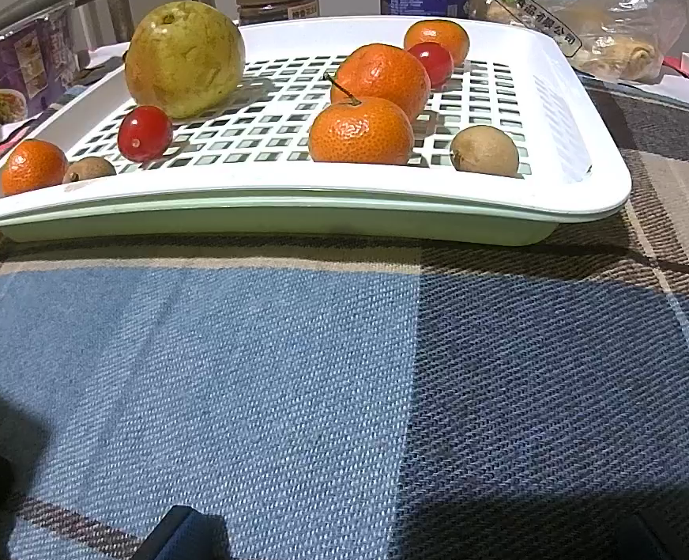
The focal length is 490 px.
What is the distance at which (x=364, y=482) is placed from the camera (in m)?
0.11

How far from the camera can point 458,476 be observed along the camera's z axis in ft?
0.36

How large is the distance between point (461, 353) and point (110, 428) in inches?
4.27

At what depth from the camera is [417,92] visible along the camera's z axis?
20.1 centimetres

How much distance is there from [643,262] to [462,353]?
0.286ft

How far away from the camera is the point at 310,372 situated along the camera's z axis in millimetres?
138

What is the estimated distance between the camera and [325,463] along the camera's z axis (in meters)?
0.12

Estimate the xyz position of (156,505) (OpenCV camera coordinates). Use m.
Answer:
(-0.051, 0.056, 0.112)

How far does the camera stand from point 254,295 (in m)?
0.17

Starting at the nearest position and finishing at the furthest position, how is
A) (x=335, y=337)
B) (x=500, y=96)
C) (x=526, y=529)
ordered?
(x=526, y=529), (x=335, y=337), (x=500, y=96)

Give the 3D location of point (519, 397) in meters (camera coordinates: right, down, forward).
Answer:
(0.048, 0.031, 0.124)

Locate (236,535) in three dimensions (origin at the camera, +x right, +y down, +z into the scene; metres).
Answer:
(-0.028, 0.060, 0.104)

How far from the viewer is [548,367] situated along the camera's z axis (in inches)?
5.13

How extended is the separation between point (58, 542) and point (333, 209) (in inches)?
5.20

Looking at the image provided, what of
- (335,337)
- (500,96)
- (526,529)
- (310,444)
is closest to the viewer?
(526,529)

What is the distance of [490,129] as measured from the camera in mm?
171

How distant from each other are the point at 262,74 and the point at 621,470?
314 millimetres

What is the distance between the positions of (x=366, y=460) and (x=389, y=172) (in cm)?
8.3

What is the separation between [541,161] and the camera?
19.7cm

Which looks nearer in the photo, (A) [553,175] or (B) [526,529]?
(B) [526,529]

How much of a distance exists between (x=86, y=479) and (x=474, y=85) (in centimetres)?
27.6

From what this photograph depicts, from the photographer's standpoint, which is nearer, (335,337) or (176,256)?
(335,337)

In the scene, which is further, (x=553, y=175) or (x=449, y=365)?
(x=553, y=175)
